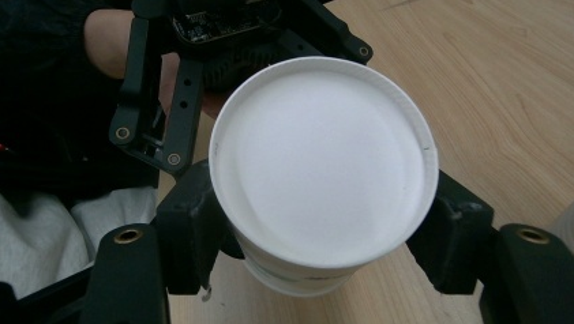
<question>Depth estimate for the point at <316, 71>, please. Give it in inches. A rough figure will do.</question>
<answer>3 inches.</answer>
<question>Distance, the point at <282, 34> to the point at <316, 71>? Give it in inches. A rough figure will do.</question>
<answer>3 inches.</answer>
<question>Now determine: the point at <138, 104> or the point at <295, 233>, which is farther from the camera?</question>
<answer>The point at <138, 104>.</answer>
<question>What's the camera's distance to the point at <282, 34>? Give it in inches. A rough figure will do.</question>
<answer>6 inches.</answer>
